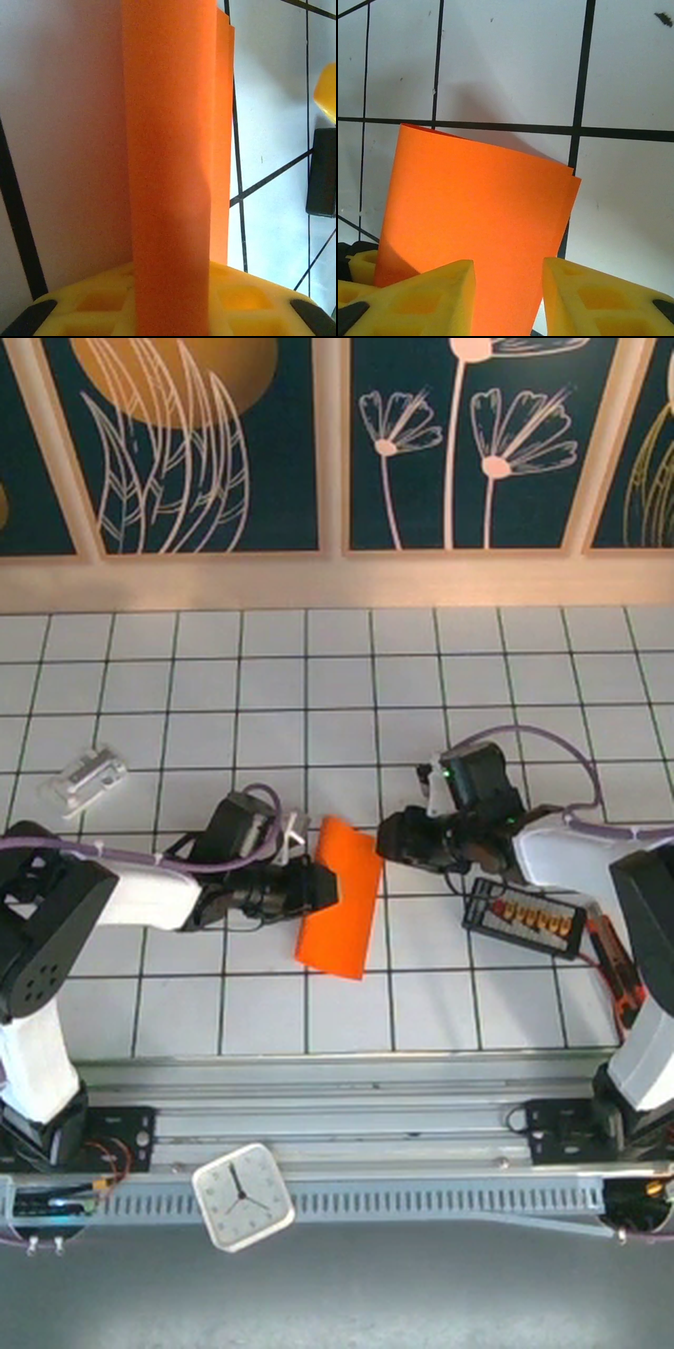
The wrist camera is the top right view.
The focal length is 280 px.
Input: Are you pointing at the sheet near x=474, y=217 closely enough that the miss is under 30 mm? Write 1 for yes and 0 for no.
Output: 1
Input: Is the sheet near x=474, y=217 beyond where the jaws end up after a 70 mm advance along their pointing direction? Write 1 for yes and 0 for no.
Output: 0
